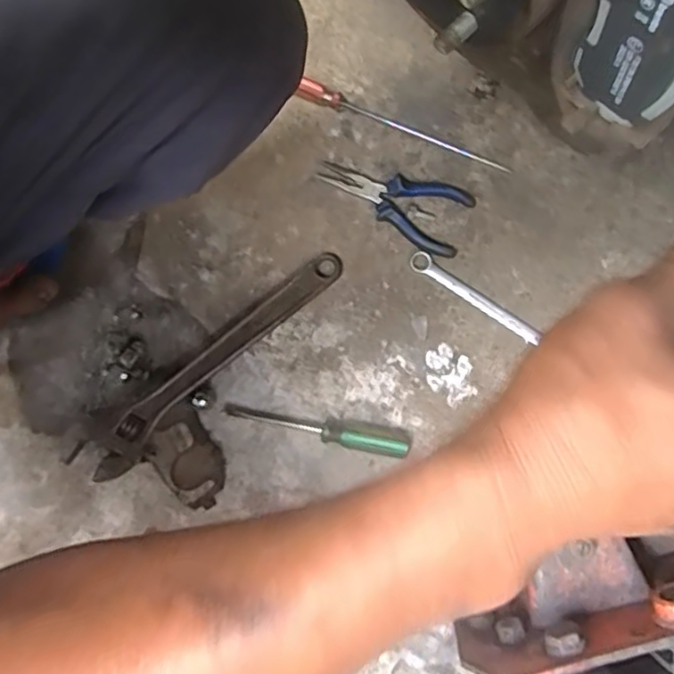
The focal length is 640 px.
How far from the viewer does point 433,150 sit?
0.638 meters

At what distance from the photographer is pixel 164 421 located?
0.652 meters

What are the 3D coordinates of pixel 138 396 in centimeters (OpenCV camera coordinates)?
(-18.4, 4.4, 65.5)

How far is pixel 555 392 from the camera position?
0.660ft

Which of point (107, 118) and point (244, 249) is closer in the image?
point (107, 118)

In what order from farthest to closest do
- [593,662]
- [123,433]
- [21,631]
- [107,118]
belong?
[123,433]
[593,662]
[107,118]
[21,631]

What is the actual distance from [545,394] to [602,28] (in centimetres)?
18.6

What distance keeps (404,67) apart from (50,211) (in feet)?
1.365

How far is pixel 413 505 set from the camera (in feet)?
0.661

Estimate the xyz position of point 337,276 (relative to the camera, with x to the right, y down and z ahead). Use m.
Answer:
(0.003, -0.068, 0.641)

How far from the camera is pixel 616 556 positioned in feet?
1.734

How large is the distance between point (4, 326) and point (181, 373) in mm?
175

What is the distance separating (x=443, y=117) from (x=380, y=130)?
0.069m

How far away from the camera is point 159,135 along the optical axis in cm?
37.3

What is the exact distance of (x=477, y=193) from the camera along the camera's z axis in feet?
2.087

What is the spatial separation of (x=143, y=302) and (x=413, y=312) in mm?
268

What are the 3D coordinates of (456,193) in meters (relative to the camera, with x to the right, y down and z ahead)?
(0.124, -0.152, 0.628)

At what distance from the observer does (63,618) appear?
0.684 feet

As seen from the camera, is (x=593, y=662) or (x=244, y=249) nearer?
(x=593, y=662)

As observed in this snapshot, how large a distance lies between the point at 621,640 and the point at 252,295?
41.6cm

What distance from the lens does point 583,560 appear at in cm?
52.2

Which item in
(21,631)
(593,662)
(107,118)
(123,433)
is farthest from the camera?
(123,433)

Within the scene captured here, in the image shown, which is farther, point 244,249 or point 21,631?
point 244,249
